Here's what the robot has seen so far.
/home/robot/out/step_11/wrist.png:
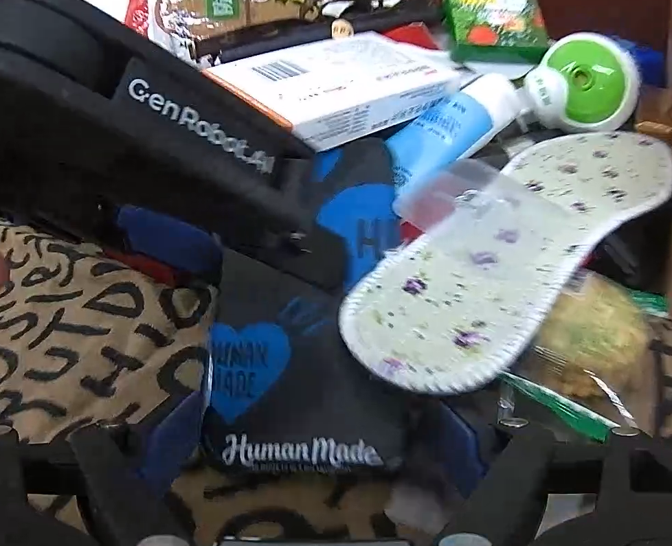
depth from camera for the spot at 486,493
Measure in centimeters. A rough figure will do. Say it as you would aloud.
seven centimetres
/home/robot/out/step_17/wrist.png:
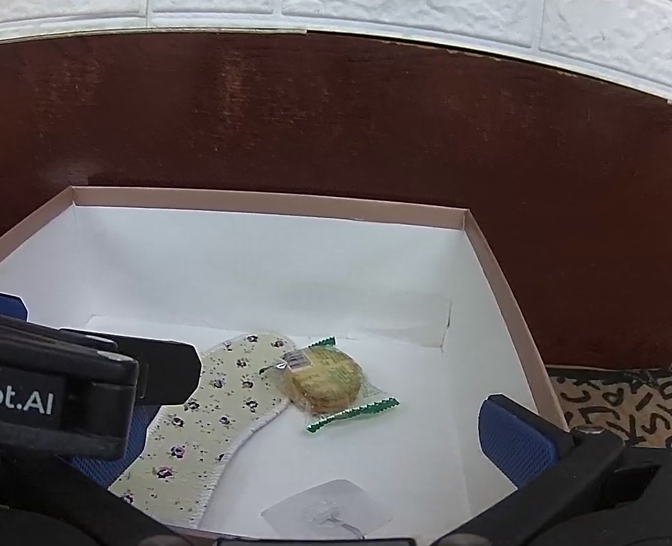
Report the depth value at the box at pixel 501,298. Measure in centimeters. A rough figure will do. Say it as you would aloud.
twenty-six centimetres
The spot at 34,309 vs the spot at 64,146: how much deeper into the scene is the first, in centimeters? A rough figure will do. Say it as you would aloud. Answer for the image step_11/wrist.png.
sixteen centimetres
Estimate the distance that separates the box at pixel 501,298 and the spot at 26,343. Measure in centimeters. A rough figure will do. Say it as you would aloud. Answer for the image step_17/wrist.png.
twenty-three centimetres
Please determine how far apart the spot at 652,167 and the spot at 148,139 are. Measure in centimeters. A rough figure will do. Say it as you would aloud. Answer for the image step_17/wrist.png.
thirty-eight centimetres
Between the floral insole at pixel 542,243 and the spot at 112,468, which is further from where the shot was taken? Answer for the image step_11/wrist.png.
the floral insole at pixel 542,243
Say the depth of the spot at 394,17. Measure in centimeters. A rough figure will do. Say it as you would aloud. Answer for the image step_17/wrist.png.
thirty-four centimetres
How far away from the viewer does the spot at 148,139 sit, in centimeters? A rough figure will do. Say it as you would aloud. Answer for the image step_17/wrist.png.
thirty-five centimetres
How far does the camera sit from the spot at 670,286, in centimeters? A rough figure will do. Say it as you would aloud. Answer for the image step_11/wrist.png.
eighteen centimetres
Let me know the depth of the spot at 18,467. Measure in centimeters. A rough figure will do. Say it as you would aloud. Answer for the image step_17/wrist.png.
seven centimetres
